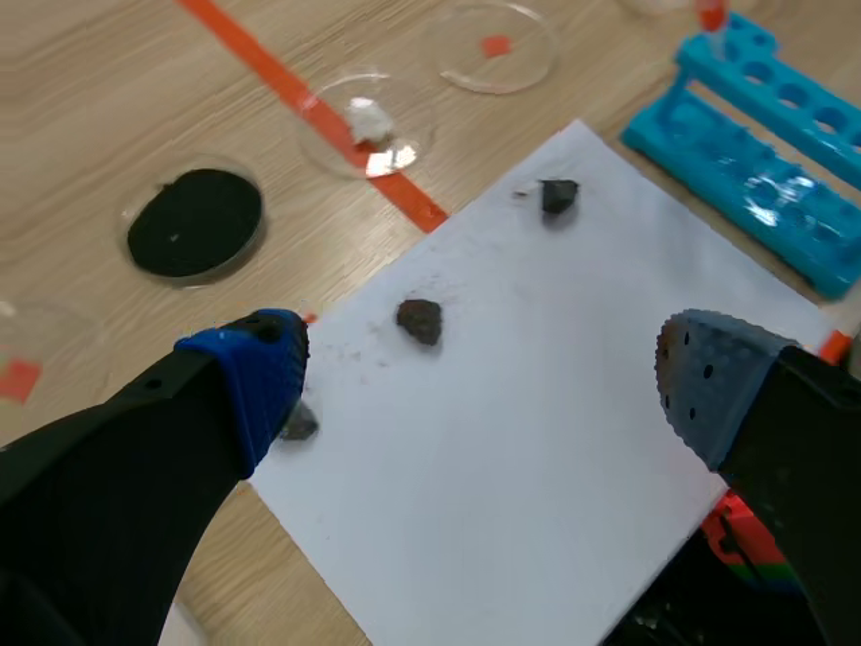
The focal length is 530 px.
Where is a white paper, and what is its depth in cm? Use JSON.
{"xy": [565, 443], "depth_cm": 27.3}
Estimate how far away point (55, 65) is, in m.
0.369
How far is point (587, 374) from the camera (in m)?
0.288
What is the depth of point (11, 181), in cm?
33.0
